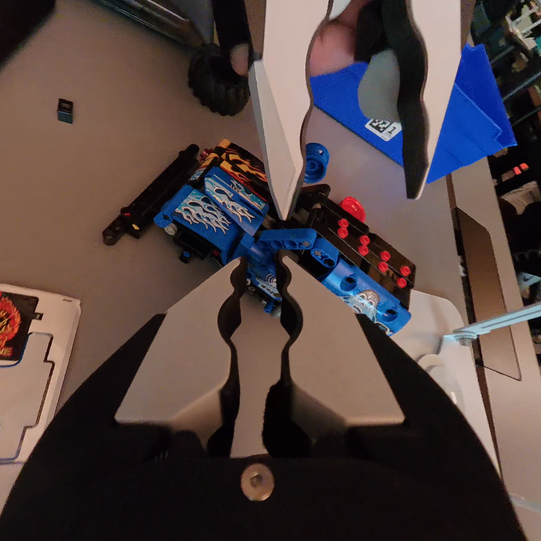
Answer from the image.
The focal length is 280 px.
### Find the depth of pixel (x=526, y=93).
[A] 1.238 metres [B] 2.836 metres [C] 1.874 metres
C

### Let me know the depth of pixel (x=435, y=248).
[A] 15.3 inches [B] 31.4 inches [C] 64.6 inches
A

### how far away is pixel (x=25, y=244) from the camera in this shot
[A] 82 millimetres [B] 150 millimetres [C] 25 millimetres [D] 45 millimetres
B

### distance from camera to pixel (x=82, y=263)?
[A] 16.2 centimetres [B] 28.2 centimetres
A

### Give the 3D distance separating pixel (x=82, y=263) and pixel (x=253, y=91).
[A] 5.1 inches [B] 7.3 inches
A

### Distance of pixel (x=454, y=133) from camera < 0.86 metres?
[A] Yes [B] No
A

